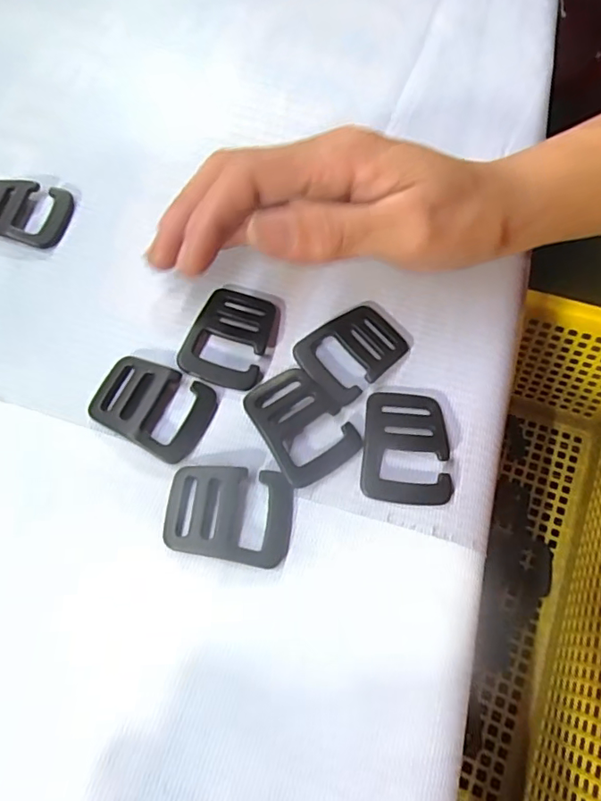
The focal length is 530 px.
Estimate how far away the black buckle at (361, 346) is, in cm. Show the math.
Edges: (315, 383), (386, 319)
Actual span ≈ 4.0 cm
Span in the image = sqrt((386 - 315)^2 + (383 - 319)^2) = 96 px
Distance from the camera = focal length * actual span / span in the image = 530 * 4.0 / 96 = 22.1 cm
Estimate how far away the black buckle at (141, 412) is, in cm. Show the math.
Edges: (106, 377), (203, 434)
Actual span ≈ 4.4 cm
Span in the image = sqrt((203 - 106)^2 + (434 - 377)^2) = 113 px
Distance from the camera = focal length * actual span / span in the image = 530 * 4.4 / 113 = 20.6 cm
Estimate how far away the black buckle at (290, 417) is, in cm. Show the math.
Edges: (271, 378), (331, 473)
Actual span ≈ 4.3 cm
Span in the image = sqrt((331 - 271)^2 + (473 - 378)^2) = 112 px
Distance from the camera = focal length * actual span / span in the image = 530 * 4.3 / 112 = 20.3 cm
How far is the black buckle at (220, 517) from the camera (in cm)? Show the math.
Edges: (165, 515), (293, 515)
Actual span ≈ 4.5 cm
Span in the image = 293 - 165 = 128 px
Distance from the camera = focal length * actual span / span in the image = 530 * 4.5 / 128 = 18.6 cm
